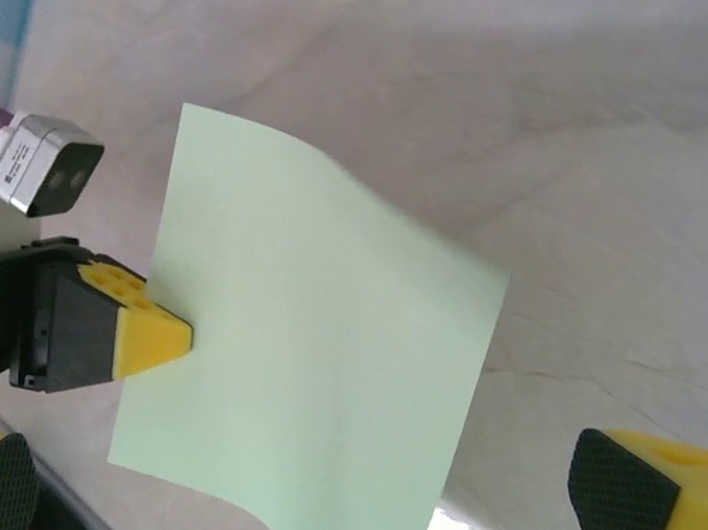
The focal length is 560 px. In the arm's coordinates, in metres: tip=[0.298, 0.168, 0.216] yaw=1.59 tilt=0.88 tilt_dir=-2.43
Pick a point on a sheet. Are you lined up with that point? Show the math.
Sheet: at (313, 392)
Where the gripper would land if lowered vertically: (577, 389)
Error right in the image ≈ -0.090 m
Error up in the image ≈ 0.000 m
Image right, in the arm's axes = (cos(yaw), sin(yaw)) = (cos(1.59), sin(1.59)) = (-0.019, 1.000)
Image up, in the arm's axes = (-sin(yaw), cos(yaw)) = (-1.000, -0.019)
Move = error right × image right + error up × image up = -0.090 × (-0.019, 1.000) + 0.000 × (-1.000, -0.019) = (0.002, -0.090) m
Target = tip + move = (0.298, 0.168) + (0.002, -0.090) = (0.300, 0.078) m
Length of the move = √(0.002² + (-0.090)²) = 0.090 m
Lined up (within 0.02 m)? 0.090 ≥ 0.02, so no
